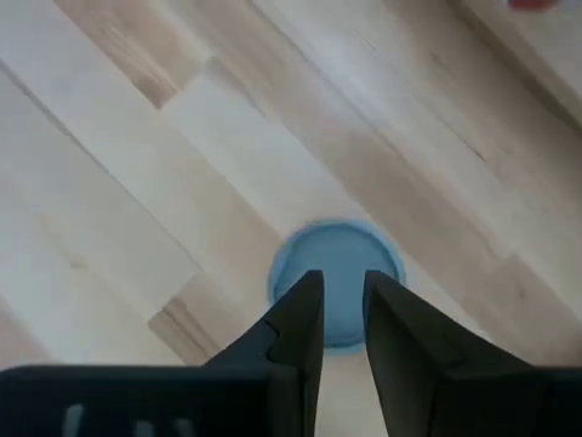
Q: Is distance camera to the point at column 274, row 34 smaller than 4.6 inches? (Y/N)
A: N
Q: What's the camera depth reading for the point at column 220, row 124?
A: 8.6 inches
Q: Please tell me the depth of the point at column 55, row 151 as seen from the camera.
A: 8.8 inches
Q: what is distance between the point at column 497, row 78 and the point at column 106, row 205
A: 9.0 inches
Q: Estimate how far the point at column 55, row 151 lies from the point at column 220, row 124 in the physical scene.
A: 3.7 inches
